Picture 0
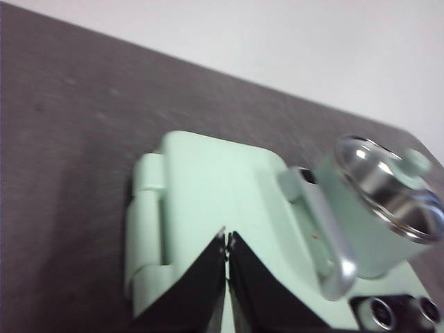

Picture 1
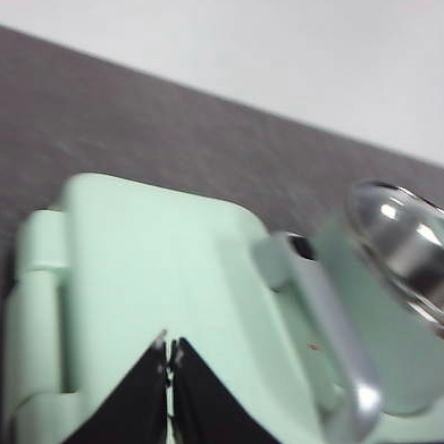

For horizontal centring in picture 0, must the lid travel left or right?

left

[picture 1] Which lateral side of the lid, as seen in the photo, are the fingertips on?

left

